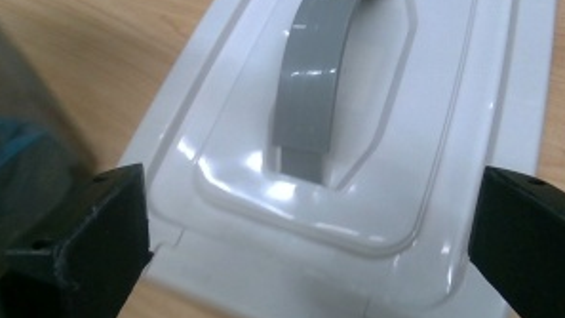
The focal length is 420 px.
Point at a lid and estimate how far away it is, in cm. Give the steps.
Pixel: (352, 90)
Opposite edges: (148, 111), (534, 168)
Span in the image = √((534 − 148)² + (168 − 111)²) = 390 px
True span ≈ 17.2 cm
Distance from the camera = focal length × true span / span in the image = 420 × 17.2 / 390 = 18.5 cm
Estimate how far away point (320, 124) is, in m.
0.162
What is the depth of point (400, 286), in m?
0.160
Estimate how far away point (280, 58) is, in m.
0.211
